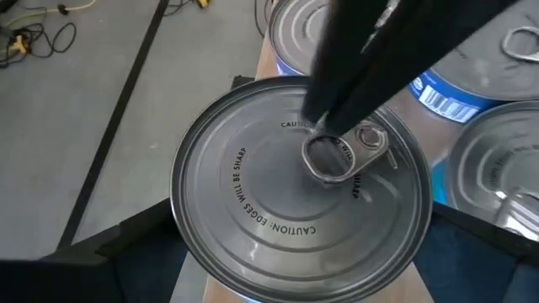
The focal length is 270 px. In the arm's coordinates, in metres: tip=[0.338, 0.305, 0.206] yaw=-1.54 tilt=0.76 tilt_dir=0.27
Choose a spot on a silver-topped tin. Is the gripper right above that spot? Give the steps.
Silver-topped tin: pixel (304, 182)
Going straight down, the gripper lands at: (297, 201)
Offset right in the image ≈ 0.006 m
Offset up in the image ≈ 0.000 m
Image right, in the arm's axes = (cos(yaw), sin(yaw)) = (cos(-1.54), sin(-1.54)) = (0.031, -1.000)
Image up, in the arm's axes = (-sin(yaw), cos(yaw)) = (1.000, 0.031)
Move = offset right · image right + offset up · image up = 0.006 · (0.031, -1.000) + 0.000 · (1.000, 0.031) = (0.000, -0.006) m
Goal = tip + move = (0.338, 0.305) + (0.000, -0.006) = (0.338, 0.299) m
Distance to move = √(0.000² + (-0.006)²) = 0.006 m
Lined up (within 0.02 m)? 0.006 < 0.02, so yes
